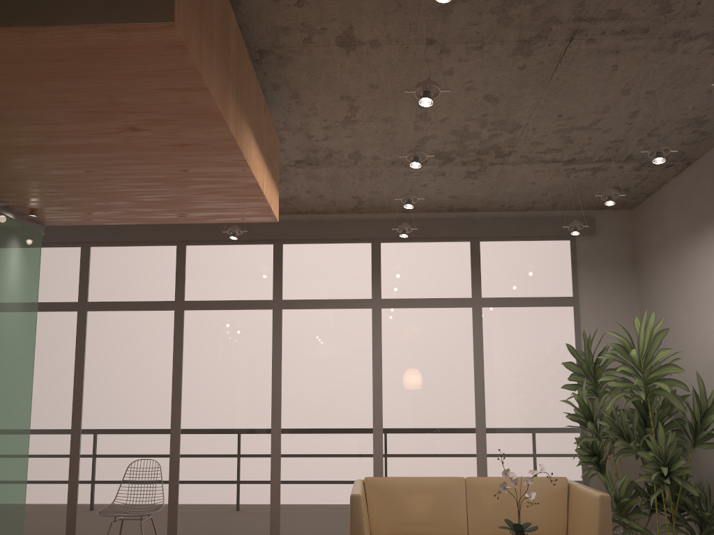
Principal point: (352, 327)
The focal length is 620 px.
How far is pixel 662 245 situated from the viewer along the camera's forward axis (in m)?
5.69

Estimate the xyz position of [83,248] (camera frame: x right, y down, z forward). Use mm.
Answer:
(-2835, -832, 6483)

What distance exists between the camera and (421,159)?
13.1 feet

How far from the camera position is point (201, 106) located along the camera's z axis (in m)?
2.52

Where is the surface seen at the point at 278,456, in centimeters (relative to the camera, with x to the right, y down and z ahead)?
(-74, 129, 613)

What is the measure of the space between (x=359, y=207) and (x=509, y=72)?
2.69 m

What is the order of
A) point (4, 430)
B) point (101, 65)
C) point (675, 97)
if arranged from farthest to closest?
point (675, 97)
point (4, 430)
point (101, 65)

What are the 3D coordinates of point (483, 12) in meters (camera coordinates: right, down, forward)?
(0.67, -1.62, 3.15)

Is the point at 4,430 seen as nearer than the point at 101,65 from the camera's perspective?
No

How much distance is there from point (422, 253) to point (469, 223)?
1.86ft

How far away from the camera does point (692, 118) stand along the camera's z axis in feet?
14.2

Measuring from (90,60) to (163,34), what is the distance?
0.34 m

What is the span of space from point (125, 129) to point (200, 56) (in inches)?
25.5

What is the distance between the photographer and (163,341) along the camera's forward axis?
633cm

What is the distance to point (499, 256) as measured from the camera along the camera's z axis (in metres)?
6.32

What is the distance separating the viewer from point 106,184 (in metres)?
3.40

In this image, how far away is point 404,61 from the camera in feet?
11.8

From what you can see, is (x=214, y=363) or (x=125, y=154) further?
(x=214, y=363)

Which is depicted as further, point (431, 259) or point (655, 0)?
point (431, 259)

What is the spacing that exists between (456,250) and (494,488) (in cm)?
256

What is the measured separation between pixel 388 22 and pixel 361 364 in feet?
11.8

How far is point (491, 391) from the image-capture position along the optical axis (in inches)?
242

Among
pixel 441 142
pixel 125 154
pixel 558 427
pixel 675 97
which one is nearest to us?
pixel 125 154
